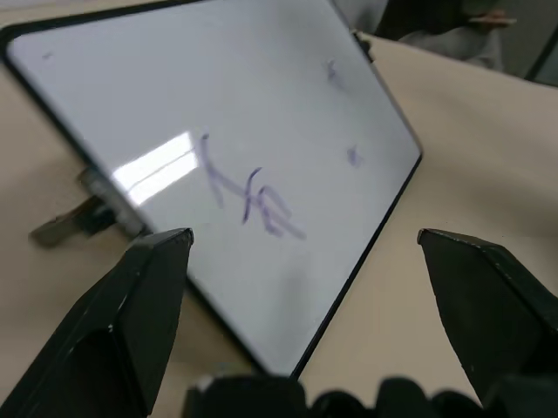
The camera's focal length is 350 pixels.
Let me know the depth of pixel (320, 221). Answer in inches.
9.1
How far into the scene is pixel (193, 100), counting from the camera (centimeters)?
18.9
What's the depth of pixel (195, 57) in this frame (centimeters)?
19.8
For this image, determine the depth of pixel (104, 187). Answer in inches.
5.7
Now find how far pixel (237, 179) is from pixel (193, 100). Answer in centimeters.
5.0
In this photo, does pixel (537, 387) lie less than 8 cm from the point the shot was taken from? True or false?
true
